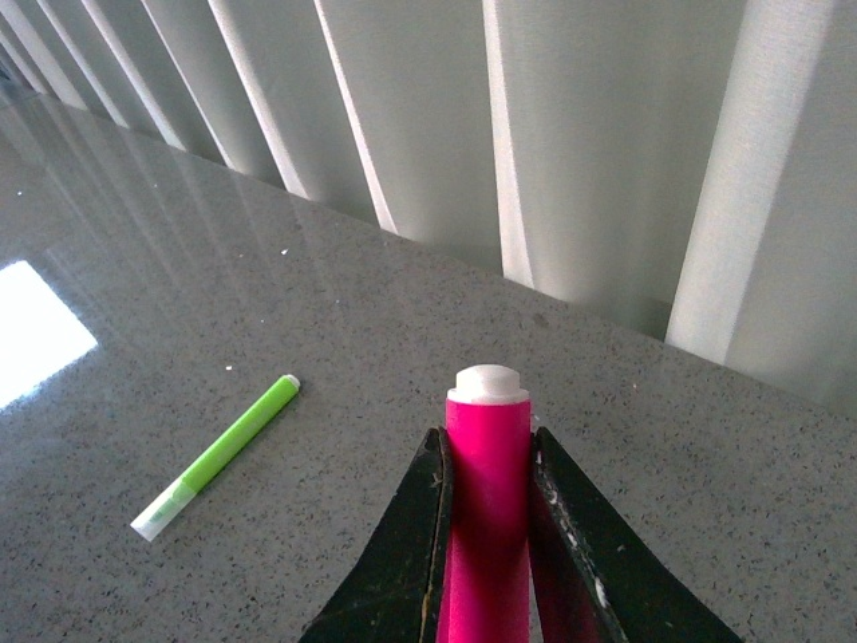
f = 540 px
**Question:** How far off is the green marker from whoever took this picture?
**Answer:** 12.8 in

